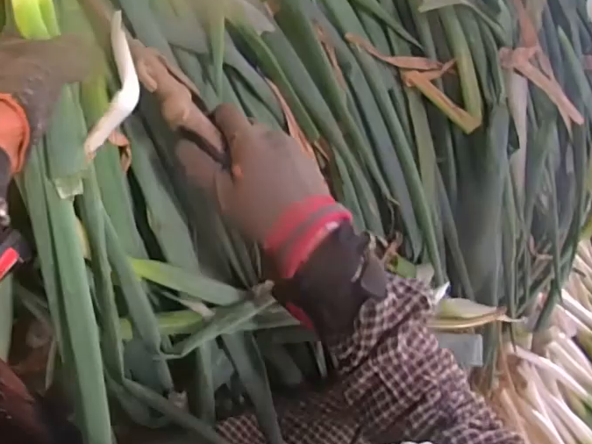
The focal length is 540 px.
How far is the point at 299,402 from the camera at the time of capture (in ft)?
1.789

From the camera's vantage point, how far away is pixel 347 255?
39.2cm

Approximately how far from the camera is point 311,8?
532mm

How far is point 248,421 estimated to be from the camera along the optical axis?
502 millimetres

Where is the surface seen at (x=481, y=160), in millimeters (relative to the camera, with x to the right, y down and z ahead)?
(229, -68, 618)

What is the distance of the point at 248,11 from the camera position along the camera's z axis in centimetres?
50.5

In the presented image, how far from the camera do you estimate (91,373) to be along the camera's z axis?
332 mm

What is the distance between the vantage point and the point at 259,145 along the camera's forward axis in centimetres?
40.2

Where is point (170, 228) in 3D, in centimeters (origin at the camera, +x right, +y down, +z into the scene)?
(-10.8, 0.6, 45.4)

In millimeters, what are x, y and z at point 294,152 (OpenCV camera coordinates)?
(-1, -53, 421)

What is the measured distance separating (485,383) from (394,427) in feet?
1.291

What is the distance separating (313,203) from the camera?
0.402 m

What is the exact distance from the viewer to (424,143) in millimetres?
601
